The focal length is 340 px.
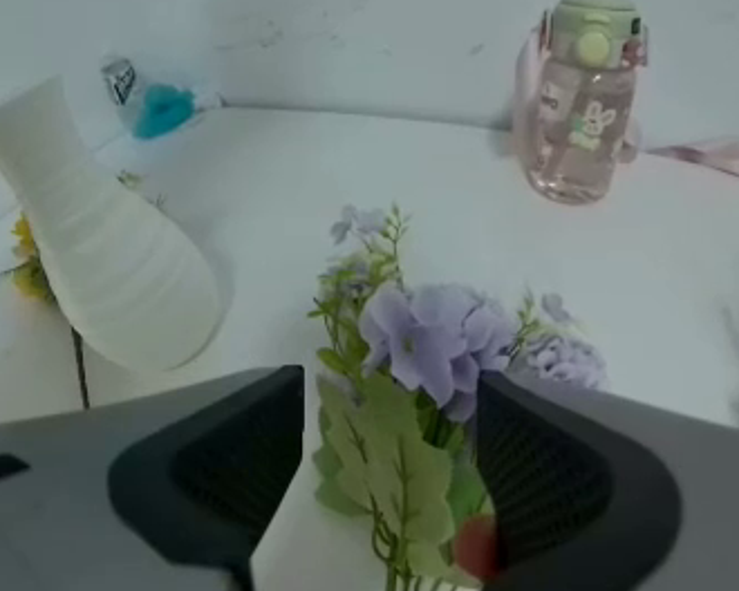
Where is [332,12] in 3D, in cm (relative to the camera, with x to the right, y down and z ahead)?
(-6.0, -39.1, 36.8)

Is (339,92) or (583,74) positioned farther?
(339,92)

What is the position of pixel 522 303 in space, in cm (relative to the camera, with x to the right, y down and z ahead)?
(10.9, 0.9, 23.3)

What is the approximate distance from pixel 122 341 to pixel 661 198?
47.2 cm

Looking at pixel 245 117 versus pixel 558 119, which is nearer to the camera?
pixel 558 119

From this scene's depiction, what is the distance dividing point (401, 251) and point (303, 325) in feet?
0.330

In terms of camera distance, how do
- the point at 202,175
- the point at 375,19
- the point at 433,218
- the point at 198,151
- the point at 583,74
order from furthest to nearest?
the point at 198,151
the point at 202,175
the point at 375,19
the point at 433,218
the point at 583,74

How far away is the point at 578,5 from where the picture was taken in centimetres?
15.8

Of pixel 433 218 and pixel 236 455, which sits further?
pixel 433 218

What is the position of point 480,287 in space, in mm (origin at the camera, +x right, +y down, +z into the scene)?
(83, -4, 248)

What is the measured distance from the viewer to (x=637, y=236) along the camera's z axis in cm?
24.3

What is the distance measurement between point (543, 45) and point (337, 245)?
0.246 metres

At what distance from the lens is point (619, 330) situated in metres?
0.203

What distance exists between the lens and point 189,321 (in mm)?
234

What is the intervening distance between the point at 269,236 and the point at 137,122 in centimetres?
56.4

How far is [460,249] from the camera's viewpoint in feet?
0.899

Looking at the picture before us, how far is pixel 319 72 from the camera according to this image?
461mm

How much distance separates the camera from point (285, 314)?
26.3 cm

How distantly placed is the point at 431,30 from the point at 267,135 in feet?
0.957

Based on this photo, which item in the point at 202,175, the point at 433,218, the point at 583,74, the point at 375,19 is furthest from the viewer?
the point at 202,175

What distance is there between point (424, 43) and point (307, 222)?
0.281m

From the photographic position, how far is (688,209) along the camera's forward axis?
0.809 feet

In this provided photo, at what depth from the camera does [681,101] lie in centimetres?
24.8
